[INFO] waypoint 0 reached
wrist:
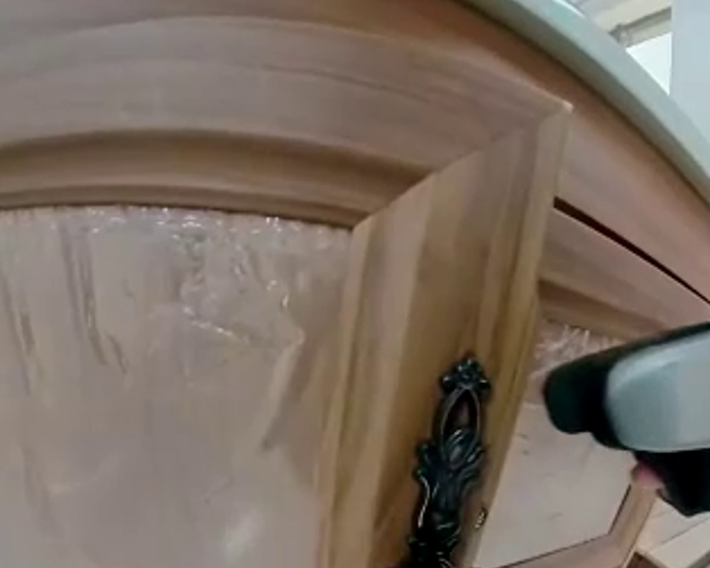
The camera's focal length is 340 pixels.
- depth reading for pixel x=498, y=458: 15 cm
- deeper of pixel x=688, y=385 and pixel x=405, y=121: pixel x=405, y=121
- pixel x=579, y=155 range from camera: 16 cm
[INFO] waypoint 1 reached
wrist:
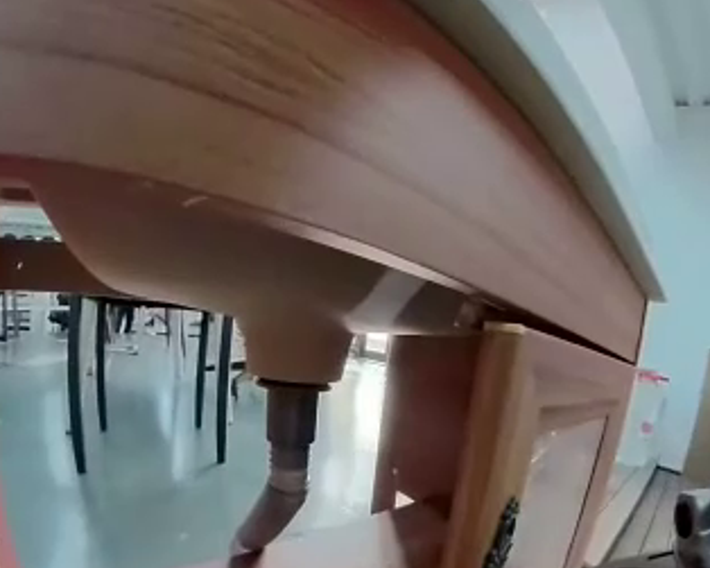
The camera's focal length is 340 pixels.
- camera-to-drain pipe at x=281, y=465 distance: 25 cm
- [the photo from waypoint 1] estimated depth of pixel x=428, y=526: 36 cm
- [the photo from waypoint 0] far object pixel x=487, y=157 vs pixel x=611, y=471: pixel x=611, y=471
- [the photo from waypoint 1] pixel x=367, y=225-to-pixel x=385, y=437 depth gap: 48 cm
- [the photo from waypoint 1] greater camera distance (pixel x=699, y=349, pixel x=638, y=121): pixel x=638, y=121
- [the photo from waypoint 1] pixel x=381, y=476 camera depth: 55 cm
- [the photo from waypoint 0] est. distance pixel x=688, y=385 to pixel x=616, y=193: 15 cm
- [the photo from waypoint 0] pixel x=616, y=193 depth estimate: 17 cm
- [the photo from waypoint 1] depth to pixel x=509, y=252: 12 cm
